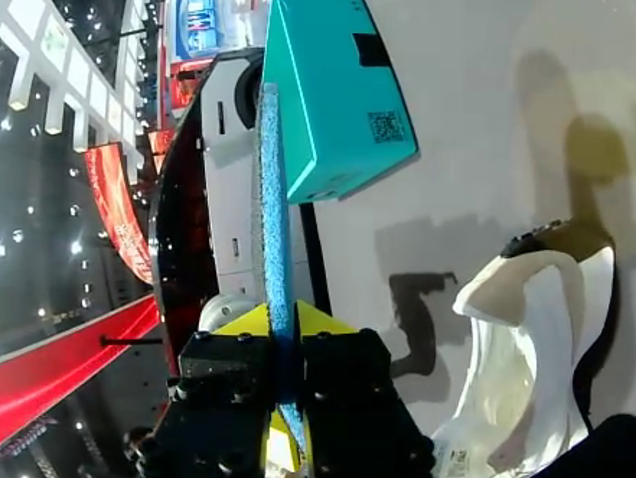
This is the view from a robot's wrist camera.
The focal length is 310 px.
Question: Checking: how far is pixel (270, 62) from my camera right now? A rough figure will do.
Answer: 55 centimetres from the camera.

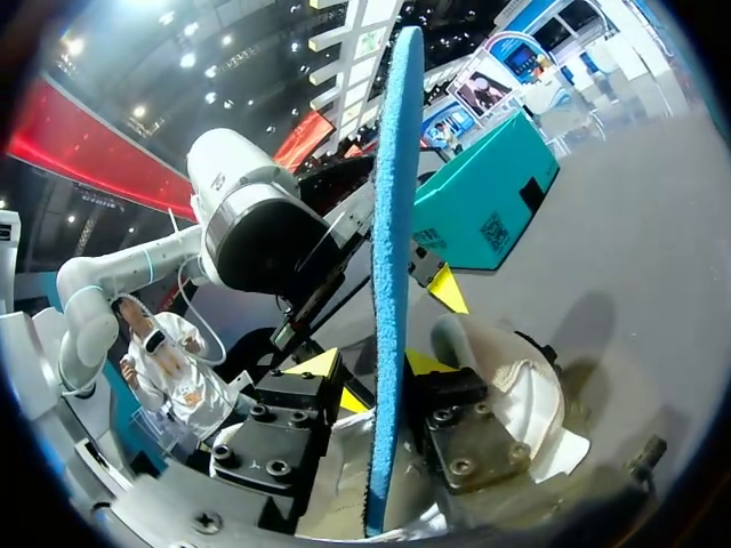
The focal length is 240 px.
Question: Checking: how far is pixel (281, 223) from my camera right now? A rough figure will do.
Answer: 14 centimetres from the camera.

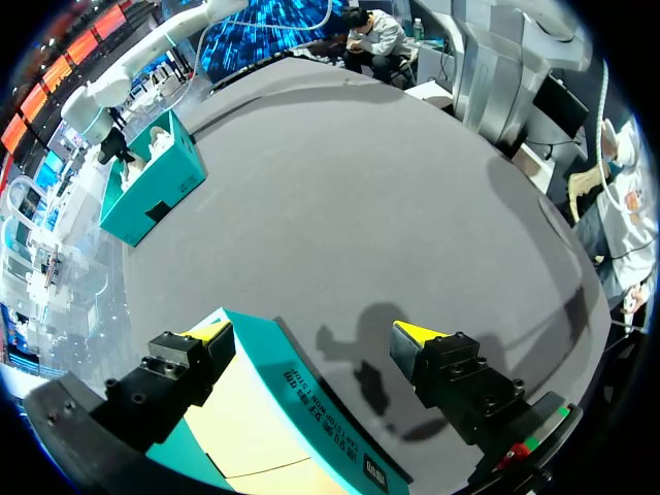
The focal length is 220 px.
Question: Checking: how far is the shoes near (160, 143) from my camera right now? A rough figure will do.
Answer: 45 centimetres from the camera.

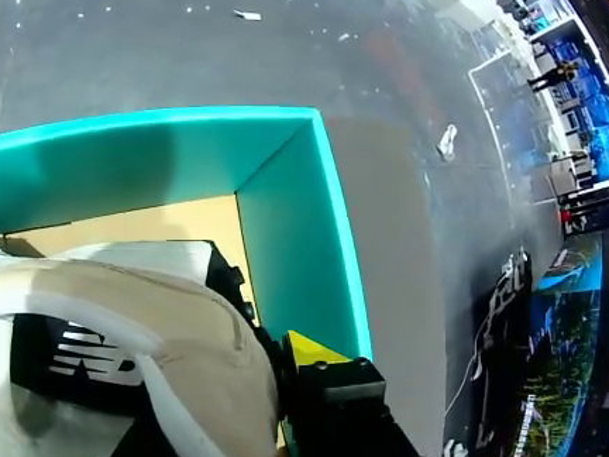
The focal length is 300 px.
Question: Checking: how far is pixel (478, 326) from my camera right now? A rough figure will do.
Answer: 183 centimetres from the camera.

